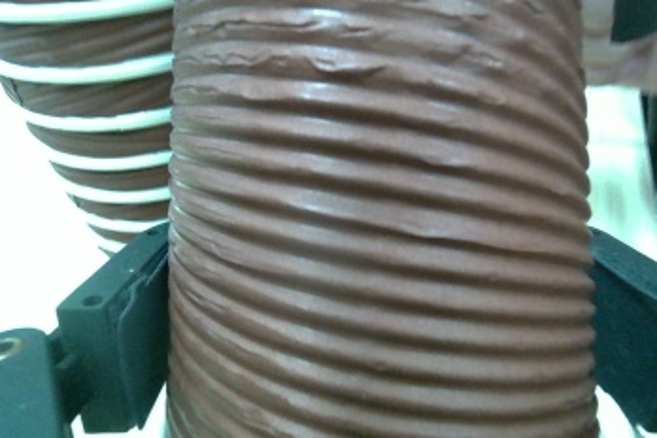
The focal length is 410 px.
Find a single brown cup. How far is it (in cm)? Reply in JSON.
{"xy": [378, 219], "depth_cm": 5.2}
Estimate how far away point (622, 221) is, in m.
0.253
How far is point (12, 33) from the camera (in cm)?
10.5
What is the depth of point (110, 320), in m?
0.062
